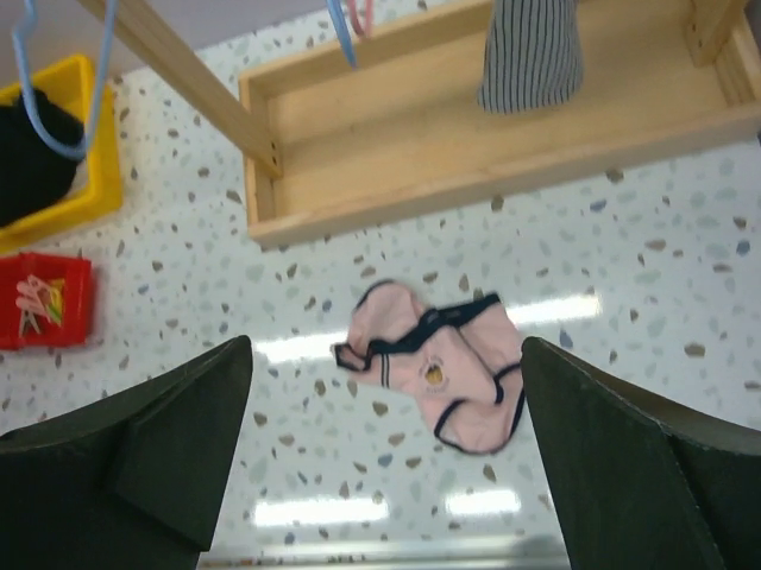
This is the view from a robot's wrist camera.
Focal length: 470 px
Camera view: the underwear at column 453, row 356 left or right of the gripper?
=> Should be right.
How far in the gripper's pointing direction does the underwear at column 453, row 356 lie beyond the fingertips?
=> 17.7 cm.
